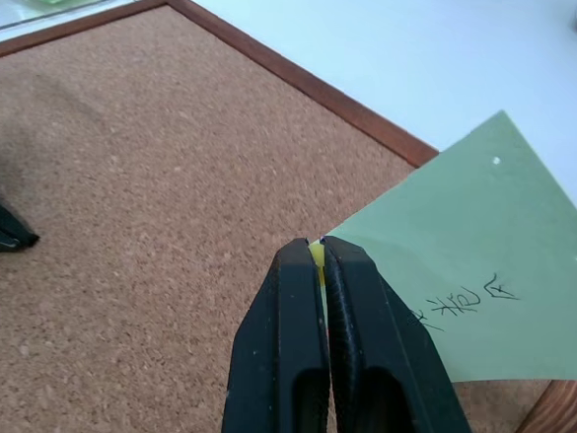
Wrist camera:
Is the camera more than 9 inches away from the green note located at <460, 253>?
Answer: no
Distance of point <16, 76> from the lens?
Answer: around 10.0 inches
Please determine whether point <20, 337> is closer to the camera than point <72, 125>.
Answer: yes
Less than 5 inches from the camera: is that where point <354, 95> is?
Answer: no
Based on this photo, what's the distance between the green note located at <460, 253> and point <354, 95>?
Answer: around 7.4 inches
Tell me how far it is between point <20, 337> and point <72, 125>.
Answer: around 5.1 inches
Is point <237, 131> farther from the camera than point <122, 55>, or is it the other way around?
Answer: point <122, 55>
